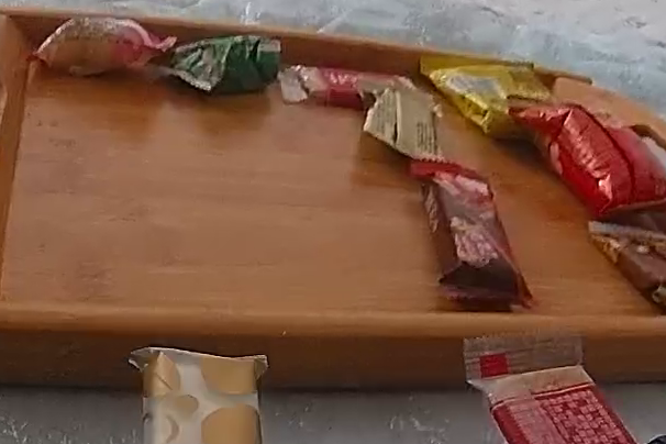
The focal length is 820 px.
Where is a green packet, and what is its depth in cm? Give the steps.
Pixel: (215, 65)
Opposite edges: (164, 64), (278, 64)
Span in pixels = 278 − 164 = 114 px
Real span ≈ 5.6 cm
Depth = focal length × real span ÷ span in pixels = 820 × 5.6 ÷ 114 = 40.3 cm
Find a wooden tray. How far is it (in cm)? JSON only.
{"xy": [106, 219], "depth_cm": 29.0}
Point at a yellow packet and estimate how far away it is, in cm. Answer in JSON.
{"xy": [484, 89], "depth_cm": 42.7}
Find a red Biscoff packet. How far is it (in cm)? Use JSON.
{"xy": [551, 412], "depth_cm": 20.1}
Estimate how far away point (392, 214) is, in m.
0.324
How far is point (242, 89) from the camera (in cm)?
39.1
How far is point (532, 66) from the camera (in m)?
0.461
